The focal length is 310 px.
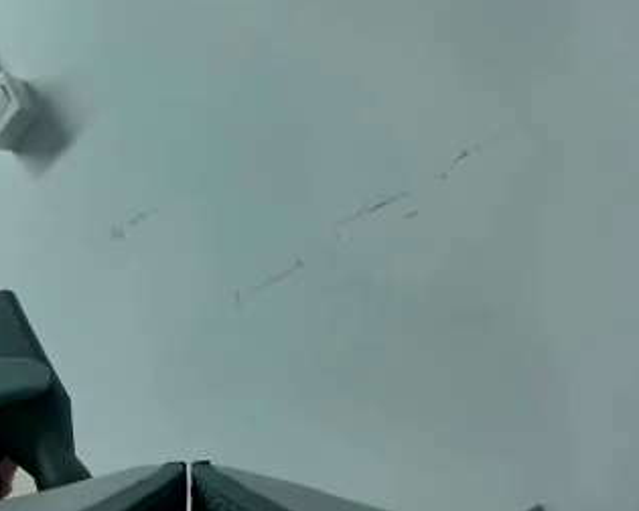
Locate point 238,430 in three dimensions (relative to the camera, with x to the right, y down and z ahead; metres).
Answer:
(-0.096, 0.240, 0.369)

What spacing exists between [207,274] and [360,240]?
0.180 meters

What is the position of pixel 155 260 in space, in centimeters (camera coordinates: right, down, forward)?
(-20.1, 0.2, 34.5)

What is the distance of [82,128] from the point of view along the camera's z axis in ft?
1.053

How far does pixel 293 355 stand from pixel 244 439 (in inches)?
5.70

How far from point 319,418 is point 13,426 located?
0.345 m

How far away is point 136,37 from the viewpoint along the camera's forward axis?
0.319 meters

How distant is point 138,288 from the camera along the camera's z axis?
346 mm

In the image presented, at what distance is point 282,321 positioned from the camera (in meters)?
0.361

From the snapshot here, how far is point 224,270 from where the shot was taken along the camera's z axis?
35.2 cm

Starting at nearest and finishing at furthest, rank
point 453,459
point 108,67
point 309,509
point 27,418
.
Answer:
point 309,509, point 27,418, point 108,67, point 453,459

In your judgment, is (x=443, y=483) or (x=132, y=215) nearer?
(x=132, y=215)

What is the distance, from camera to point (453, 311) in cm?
37.2

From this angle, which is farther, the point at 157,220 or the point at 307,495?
the point at 157,220

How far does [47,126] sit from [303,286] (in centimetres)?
42.7

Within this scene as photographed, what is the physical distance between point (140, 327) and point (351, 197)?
31.1 cm

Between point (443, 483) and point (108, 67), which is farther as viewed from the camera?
point (443, 483)

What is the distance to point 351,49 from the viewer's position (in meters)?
0.343

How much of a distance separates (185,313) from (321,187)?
0.729 ft

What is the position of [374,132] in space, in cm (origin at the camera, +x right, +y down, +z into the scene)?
(6.4, -13.3, 35.2)

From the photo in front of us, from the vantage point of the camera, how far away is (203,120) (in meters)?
0.337

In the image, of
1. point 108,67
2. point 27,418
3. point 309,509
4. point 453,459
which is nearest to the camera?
point 309,509

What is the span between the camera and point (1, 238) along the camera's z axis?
0.318 m
